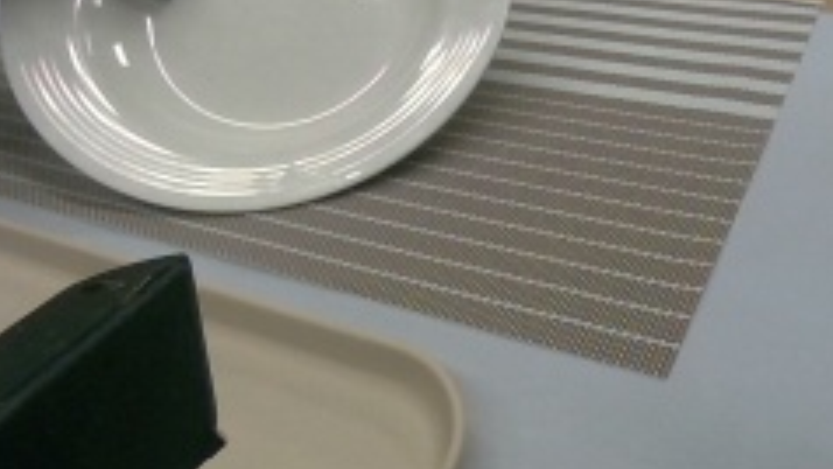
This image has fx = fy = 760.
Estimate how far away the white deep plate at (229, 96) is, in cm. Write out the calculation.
Real size ≈ 19.7 cm
Opposite edges: (5, 42), (495, 42)
Apparent size = 495 − 5 = 490 px
Depth = focal length × real size ÷ apparent size = 760 × 19.7 ÷ 490 = 30.6 cm
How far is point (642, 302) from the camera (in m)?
0.235
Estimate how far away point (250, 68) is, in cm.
31.9
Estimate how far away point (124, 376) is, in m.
0.070
